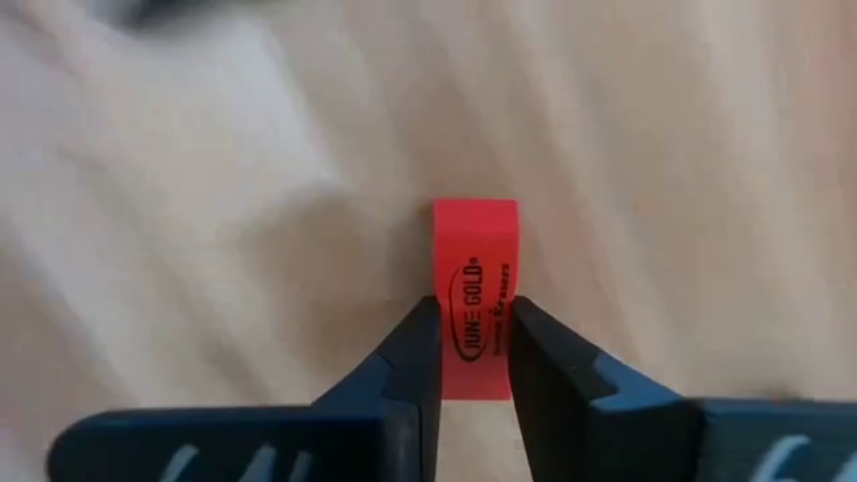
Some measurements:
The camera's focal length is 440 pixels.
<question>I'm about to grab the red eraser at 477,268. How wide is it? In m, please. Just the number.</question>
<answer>0.017</answer>
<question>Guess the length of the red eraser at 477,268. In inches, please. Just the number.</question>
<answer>1.9</answer>
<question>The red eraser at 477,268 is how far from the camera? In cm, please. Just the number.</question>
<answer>9.7</answer>
